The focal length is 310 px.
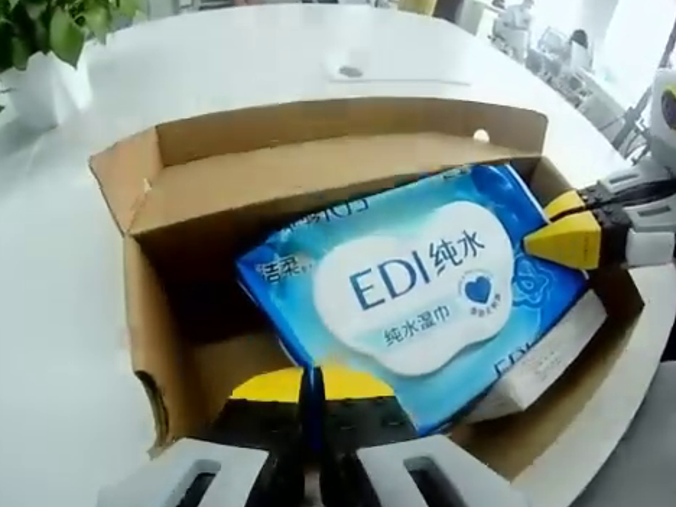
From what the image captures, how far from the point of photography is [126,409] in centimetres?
14.2

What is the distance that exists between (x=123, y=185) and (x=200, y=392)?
4.77 inches

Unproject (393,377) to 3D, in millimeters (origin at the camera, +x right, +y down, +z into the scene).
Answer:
(25, 54, 123)

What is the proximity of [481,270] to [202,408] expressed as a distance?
16.5 cm

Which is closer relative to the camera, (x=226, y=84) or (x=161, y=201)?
(x=161, y=201)

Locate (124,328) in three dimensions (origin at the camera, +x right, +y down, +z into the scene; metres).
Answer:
(-0.146, 0.056, 0.170)

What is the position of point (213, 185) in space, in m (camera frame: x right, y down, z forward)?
(-0.072, -0.039, 0.162)

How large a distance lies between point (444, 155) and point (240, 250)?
0.15m

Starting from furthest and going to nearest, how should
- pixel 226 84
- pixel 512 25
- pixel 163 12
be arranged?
pixel 512 25, pixel 163 12, pixel 226 84

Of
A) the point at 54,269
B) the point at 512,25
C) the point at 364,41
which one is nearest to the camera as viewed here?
the point at 54,269

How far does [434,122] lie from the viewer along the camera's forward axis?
1.045 feet

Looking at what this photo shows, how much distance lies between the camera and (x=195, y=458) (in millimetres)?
51

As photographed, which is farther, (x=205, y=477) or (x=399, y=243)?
(x=399, y=243)

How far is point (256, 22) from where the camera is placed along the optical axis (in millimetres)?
554

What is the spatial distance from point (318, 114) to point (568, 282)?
248 mm

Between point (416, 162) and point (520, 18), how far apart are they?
444.6cm

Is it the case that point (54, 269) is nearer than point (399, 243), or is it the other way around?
point (399, 243)

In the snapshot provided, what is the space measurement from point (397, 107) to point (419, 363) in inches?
10.47

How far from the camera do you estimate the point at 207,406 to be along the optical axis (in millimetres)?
150

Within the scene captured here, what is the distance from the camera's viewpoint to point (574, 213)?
0.14 metres

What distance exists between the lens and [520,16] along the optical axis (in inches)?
98.57

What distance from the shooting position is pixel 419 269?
0.14 meters

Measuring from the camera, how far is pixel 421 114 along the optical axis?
310 millimetres
